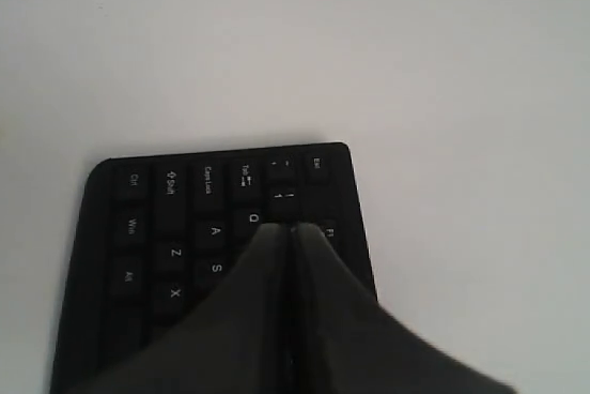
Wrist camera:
Centering the tool tip on the keyboard near 187,229 calls for a sideways translation of 4.6 cm left.
The fingertips would come level with the keyboard near 187,229 after a forward move of 12.6 cm.
